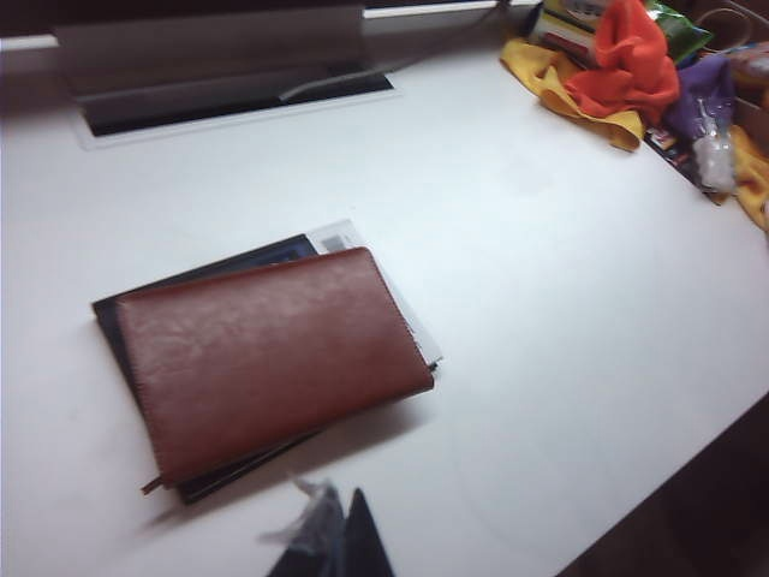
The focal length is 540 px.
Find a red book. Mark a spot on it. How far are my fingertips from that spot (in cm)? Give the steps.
Where the fingertips would meet: pixel (341, 508), depth ≈ 9.5 cm
Red book: pixel (270, 354), depth ≈ 43.5 cm
Forward = object depth − fingertip depth = 43.5 − 9.5 = 34.0 cm
Right of the fingertips ≈ -9.0 cm
Down from the fingertips ≈ 1.3 cm
Total distance = √(forward² + right² + down²) = √(34.0² + (-9.0)² + 1.3²) = 35.2 cm
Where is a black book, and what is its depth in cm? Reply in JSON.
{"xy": [230, 263], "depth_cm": 49.4}
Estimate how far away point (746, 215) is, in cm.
83.2
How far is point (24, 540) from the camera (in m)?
0.364
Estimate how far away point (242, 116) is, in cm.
62.9
